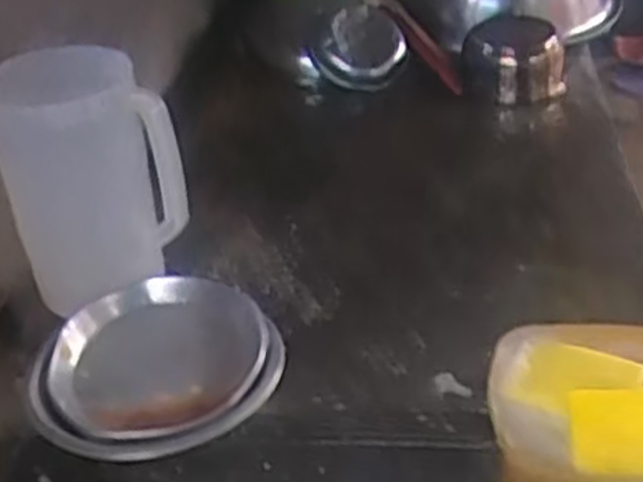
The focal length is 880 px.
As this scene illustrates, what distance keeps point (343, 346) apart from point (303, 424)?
101 millimetres

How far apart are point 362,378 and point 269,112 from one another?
0.64m

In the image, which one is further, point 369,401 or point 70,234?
point 70,234

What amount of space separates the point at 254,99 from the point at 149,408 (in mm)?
716

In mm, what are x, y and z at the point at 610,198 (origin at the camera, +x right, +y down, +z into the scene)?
(356, -52, 1068)

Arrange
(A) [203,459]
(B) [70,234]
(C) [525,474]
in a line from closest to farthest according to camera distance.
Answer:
1. (C) [525,474]
2. (A) [203,459]
3. (B) [70,234]

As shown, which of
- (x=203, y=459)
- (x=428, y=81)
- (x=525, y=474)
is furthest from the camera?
(x=428, y=81)

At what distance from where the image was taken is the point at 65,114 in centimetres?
82.5

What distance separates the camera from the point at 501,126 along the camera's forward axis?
4.198ft

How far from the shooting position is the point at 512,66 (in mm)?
1310

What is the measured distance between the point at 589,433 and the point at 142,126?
1.609 ft

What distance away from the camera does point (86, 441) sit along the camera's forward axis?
77.1cm

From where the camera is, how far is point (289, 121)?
133.7 cm

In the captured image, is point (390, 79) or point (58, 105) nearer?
point (58, 105)

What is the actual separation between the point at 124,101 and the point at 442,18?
0.88 meters

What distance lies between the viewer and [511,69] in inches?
51.57

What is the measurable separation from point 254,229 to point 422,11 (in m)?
0.70

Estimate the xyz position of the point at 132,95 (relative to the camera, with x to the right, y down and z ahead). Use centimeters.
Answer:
(-17.8, -13.8, 84.1)

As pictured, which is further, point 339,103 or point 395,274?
point 339,103

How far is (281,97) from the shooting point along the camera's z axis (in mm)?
1454

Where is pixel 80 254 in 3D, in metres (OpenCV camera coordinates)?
(-0.252, 0.013, 0.941)

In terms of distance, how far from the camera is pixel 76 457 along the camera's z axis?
769mm

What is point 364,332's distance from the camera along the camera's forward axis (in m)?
0.90
